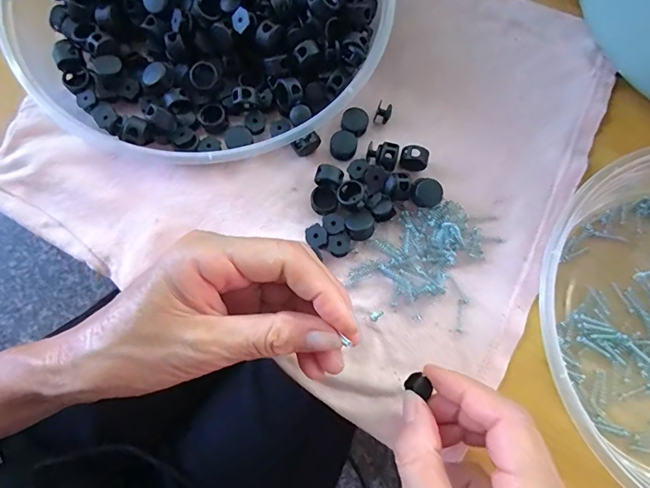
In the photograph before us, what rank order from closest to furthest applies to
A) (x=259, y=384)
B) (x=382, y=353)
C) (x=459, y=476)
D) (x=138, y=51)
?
(x=459, y=476) → (x=382, y=353) → (x=138, y=51) → (x=259, y=384)

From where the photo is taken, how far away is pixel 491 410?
0.609ft

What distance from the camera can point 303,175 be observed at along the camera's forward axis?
0.872 feet

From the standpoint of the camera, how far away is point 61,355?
0.19m

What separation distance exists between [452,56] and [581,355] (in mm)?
208

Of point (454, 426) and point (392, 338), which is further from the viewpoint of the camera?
point (392, 338)

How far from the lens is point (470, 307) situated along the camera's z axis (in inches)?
9.81

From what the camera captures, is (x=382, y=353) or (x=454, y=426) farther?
(x=382, y=353)

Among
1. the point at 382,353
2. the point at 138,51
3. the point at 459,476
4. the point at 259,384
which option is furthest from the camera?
the point at 259,384

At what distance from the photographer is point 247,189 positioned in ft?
0.86

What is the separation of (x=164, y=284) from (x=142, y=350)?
0.095 feet

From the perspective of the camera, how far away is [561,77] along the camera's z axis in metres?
0.29

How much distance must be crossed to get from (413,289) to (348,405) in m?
0.08

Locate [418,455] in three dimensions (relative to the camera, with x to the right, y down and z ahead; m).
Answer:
(0.042, 0.094, 0.186)

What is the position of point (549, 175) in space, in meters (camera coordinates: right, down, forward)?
(0.144, -0.044, 0.268)

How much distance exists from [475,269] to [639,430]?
125mm

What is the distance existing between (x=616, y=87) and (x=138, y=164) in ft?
1.07

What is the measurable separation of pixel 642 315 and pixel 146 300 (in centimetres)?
27.5

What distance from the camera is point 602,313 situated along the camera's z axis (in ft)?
0.81

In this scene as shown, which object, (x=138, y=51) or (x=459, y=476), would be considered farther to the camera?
(x=138, y=51)

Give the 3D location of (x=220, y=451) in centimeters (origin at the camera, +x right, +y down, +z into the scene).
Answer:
(-9.3, 18.5, 37.1)

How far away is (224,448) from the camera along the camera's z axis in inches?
14.67

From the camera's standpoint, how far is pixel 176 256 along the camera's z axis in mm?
183
